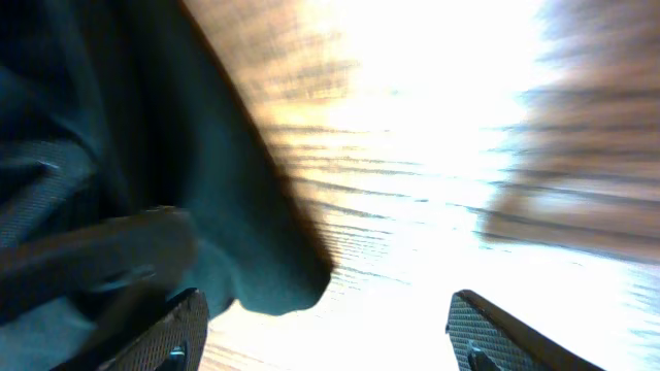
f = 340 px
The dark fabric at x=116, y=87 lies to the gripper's left.
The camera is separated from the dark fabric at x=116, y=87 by 0.113 metres.
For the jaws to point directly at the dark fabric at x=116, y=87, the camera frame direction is up.
